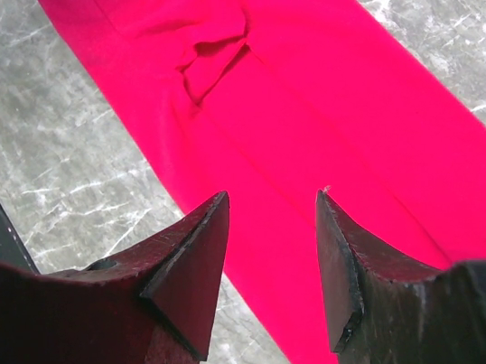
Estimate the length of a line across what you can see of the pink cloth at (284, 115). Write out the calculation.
True size ≈ 25.7 cm
Edge pixels: (172, 195), (393, 39)
Apparent size = √((393 − 172)² + (195 − 39)²) = 271 px
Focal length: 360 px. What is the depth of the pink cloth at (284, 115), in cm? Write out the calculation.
Distance from the camera = focal length × true size / apparent size = 360 × 25.7 / 271 = 34.1 cm
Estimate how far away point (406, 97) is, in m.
0.311
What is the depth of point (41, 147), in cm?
39.8
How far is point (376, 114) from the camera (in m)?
0.315
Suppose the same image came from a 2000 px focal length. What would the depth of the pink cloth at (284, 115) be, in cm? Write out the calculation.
Distance from the camera = focal length × true size / apparent size = 2000 × 25.7 / 271 = 189.7 cm
